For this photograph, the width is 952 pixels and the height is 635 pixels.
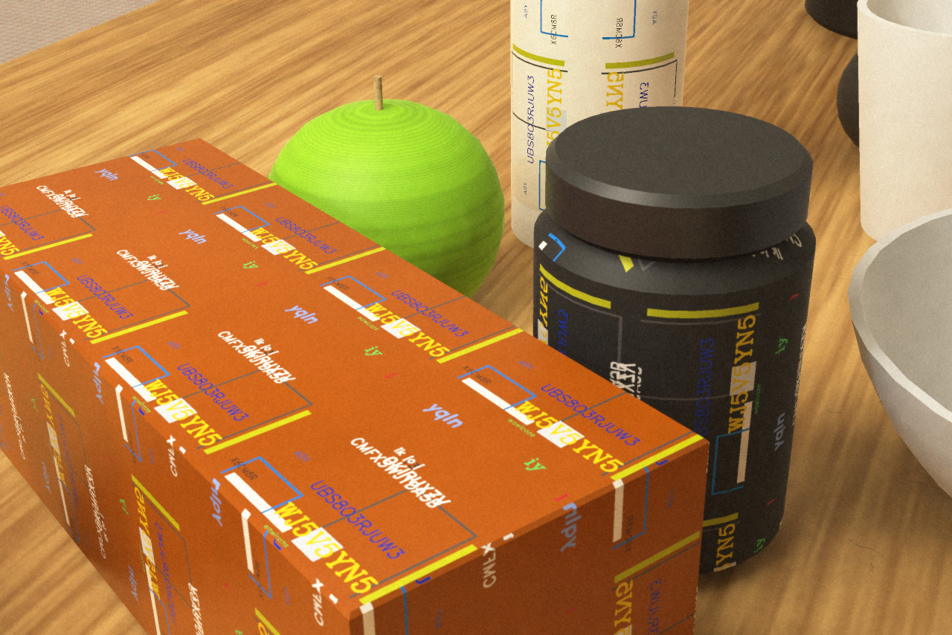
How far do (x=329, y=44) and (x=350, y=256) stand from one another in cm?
41.7

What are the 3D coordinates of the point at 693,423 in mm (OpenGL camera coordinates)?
(47, -23, -279)

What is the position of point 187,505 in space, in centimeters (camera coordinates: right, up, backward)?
(-5.3, -3.5, -24.1)

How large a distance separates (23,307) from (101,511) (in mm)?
49

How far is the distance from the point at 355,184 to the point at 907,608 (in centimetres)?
18.6

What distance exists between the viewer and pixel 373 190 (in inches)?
14.68

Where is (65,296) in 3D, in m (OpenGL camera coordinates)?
(-0.091, 0.005, -0.289)

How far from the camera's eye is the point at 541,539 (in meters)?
0.216

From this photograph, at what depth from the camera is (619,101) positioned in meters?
0.432

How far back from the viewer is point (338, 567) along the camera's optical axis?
0.672 feet

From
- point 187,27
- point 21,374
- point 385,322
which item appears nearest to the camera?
point 385,322

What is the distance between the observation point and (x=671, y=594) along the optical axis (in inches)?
9.73

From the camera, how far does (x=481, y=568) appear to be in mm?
210

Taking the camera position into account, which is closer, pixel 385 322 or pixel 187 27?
pixel 385 322

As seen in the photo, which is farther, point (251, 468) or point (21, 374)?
point (21, 374)

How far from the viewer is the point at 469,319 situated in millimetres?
277

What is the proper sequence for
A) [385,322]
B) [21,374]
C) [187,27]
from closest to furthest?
[385,322] → [21,374] → [187,27]

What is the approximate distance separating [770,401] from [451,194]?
13.1 centimetres

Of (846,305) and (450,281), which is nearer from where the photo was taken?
(450,281)

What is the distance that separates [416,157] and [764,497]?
14.5 cm

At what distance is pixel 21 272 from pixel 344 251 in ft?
0.243

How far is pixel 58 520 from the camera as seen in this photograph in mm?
328

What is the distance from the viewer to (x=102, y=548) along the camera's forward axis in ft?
0.988
